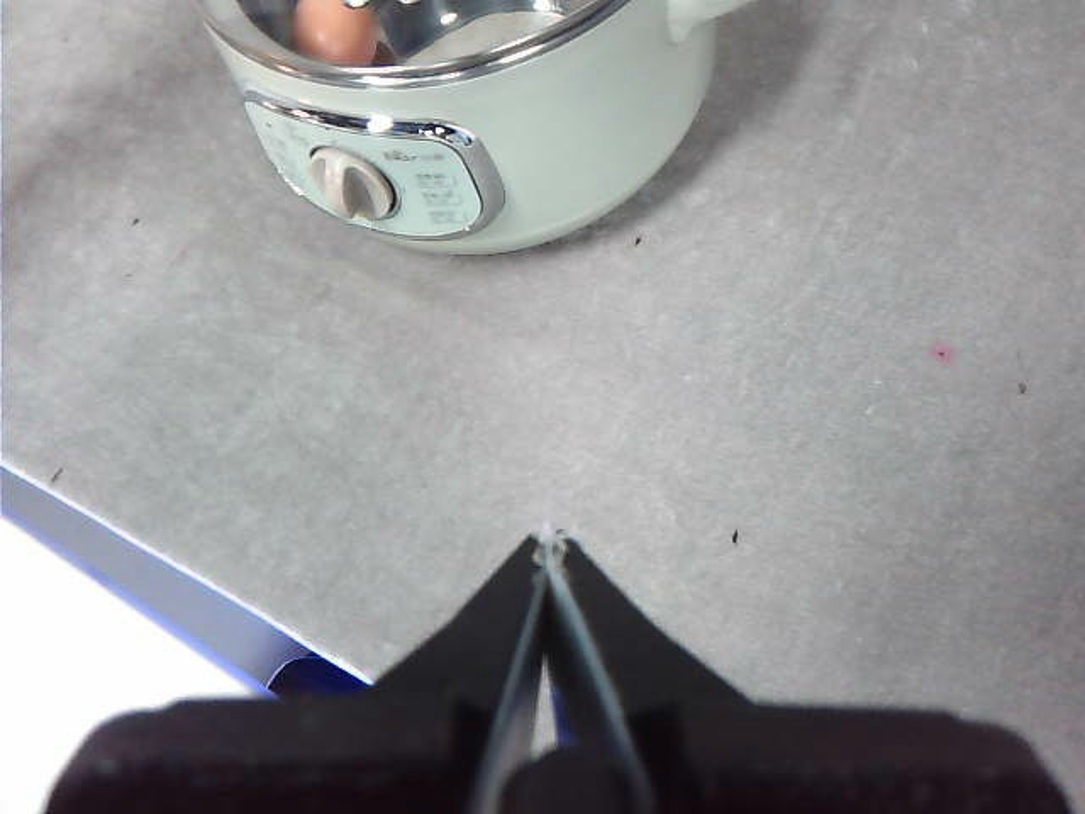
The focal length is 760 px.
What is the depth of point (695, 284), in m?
0.393
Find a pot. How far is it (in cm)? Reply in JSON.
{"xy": [560, 153], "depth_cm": 33.8}
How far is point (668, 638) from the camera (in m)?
0.095
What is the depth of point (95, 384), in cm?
42.1
